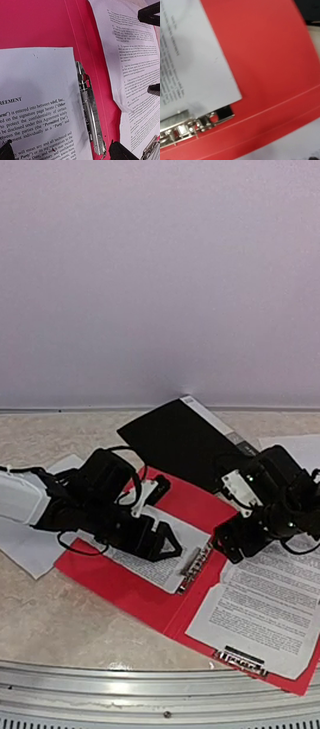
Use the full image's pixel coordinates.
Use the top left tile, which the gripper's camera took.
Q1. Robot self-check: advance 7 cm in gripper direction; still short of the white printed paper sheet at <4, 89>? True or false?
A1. false

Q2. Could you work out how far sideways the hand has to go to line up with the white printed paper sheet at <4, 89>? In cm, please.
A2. left: 4

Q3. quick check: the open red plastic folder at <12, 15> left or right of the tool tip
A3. left

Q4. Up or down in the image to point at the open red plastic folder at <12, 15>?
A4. up

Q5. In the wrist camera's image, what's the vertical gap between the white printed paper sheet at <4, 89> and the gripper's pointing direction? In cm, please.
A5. up: 4

